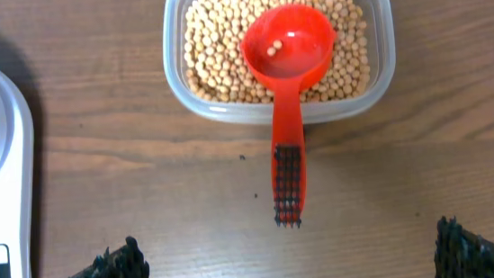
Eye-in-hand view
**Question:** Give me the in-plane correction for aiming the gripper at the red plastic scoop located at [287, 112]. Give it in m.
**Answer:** Right by 0.004 meters / up by 0.019 meters

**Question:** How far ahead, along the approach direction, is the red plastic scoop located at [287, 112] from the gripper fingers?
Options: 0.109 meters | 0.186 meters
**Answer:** 0.109 meters

